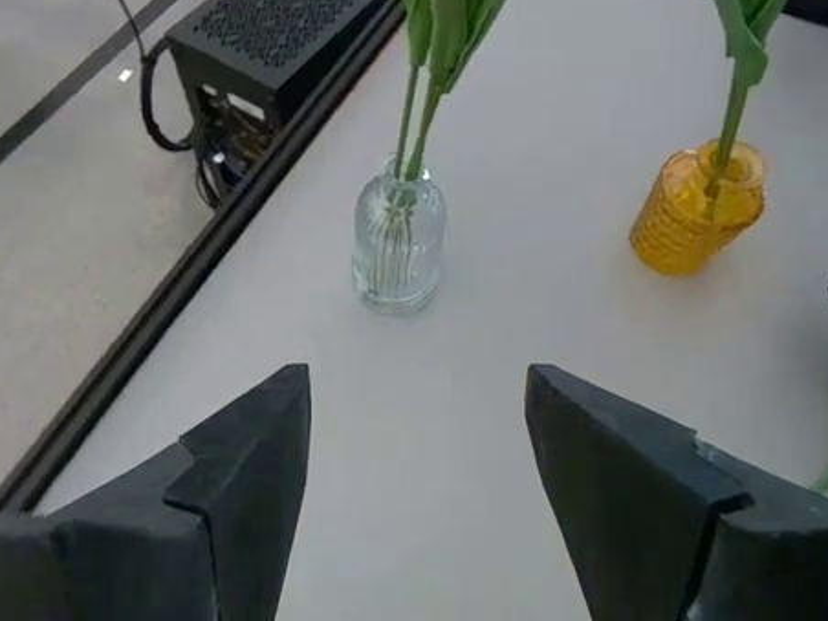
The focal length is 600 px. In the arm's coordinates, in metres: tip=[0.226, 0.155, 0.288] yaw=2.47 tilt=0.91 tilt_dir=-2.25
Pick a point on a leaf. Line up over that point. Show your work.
Leaf: at (742, 46)
Going straight down, the gripper lands at: (381, 585)
Error right in the picture ~ 0.174 m
Error up in the picture ~ 0.219 m
Picture right, in the arm's axes = (cos(yaw), sin(yaw)) = (cos(2.47), sin(2.47)) = (-0.783, 0.622)
Picture up, in the arm's axes = (-sin(yaw), cos(yaw)) = (-0.622, -0.783)
Move = error right * picture right + error up * picture up = 0.174 * (-0.783, 0.622) + 0.219 * (-0.622, -0.783) = (-0.272, -0.063) m
New position = tip + move = (0.226, 0.155) + (-0.272, -0.063) = (-0.046, 0.092) m
Length of the move = sqrt((-0.272)**2 + (-0.063)**2) = 0.279 m
Lined up before moving (within 0.02 m)? 0.279 >= 0.02, so no
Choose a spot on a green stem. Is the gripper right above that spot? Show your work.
Green stem: at (405, 125)
Going straight down, the gripper lands at: (381, 585)
Error right in the picture ~ 0.010 m
Error up in the picture ~ 0.219 m
Picture right, in the arm's axes = (cos(yaw), sin(yaw)) = (cos(2.47), sin(2.47)) = (-0.783, 0.622)
Picture up, in the arm's axes = (-sin(yaw), cos(yaw)) = (-0.622, -0.783)
Move = error right * picture right + error up * picture up = 0.010 * (-0.783, 0.622) + 0.219 * (-0.622, -0.783) = (-0.144, -0.165) m
New position = tip + move = (0.226, 0.155) + (-0.144, -0.165) = (0.082, -0.010) m
Length of the move = sqrt((-0.144)**2 + (-0.165)**2) = 0.219 m
Lined up (within 0.02 m)? 0.219 >= 0.02, so no
